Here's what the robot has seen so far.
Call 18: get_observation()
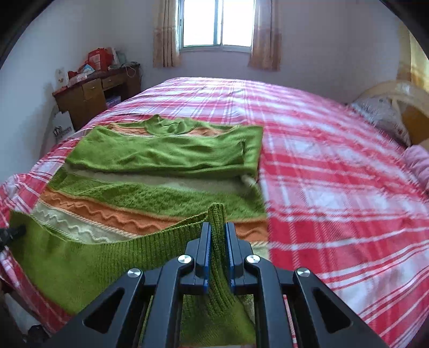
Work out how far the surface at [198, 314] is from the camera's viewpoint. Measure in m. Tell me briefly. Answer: About 0.087 meters from the camera.
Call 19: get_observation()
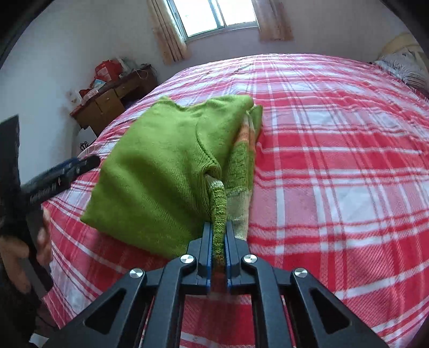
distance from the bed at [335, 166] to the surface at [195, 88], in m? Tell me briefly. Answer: roughly 0.528 meters
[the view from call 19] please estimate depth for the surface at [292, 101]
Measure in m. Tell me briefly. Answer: Approximately 0.272 meters.
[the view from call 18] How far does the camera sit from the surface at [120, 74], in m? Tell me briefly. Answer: Maybe 1.444 meters.
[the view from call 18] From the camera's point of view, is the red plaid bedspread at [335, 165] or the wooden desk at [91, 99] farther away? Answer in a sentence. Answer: The wooden desk is further.
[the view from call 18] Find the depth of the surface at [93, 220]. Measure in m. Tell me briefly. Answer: Looks like 0.179 meters.
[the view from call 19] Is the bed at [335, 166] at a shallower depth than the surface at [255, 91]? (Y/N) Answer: Y
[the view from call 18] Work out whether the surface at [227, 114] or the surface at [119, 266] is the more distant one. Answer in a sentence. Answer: The surface at [227, 114], it's more distant.
